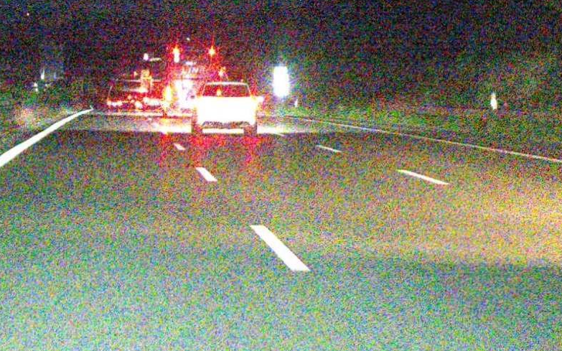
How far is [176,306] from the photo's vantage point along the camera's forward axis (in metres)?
16.4

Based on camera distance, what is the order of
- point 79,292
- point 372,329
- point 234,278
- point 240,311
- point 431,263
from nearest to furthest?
point 372,329 < point 240,311 < point 79,292 < point 234,278 < point 431,263

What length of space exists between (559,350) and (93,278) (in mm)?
5338

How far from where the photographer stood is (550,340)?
47.8 ft

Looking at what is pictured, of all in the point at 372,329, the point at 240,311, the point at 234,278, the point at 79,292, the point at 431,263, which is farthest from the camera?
the point at 431,263

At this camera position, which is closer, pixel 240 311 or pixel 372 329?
pixel 372 329

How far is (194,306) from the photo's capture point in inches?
647

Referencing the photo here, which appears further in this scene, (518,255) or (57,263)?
(518,255)

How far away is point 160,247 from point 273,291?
4.57 meters

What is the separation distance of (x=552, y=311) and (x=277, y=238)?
7.26m

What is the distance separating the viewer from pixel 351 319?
51.3ft

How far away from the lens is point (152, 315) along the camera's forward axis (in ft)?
51.5

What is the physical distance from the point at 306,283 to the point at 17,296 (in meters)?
2.51

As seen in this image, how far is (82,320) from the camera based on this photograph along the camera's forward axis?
15323 millimetres

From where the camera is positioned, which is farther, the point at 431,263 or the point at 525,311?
the point at 431,263

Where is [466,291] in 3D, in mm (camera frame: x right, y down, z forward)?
(1327, 828, 17799)

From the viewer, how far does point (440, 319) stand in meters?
15.7

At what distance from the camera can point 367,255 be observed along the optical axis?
70.0 ft

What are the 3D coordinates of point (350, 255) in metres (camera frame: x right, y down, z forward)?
(0.60, 0.69, 21.32)

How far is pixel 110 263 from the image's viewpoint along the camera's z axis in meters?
19.9

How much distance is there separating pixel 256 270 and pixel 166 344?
17.8 feet

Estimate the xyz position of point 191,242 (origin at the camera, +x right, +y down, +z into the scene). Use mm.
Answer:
(-817, 620, 22630)

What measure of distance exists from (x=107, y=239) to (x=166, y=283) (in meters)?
4.89
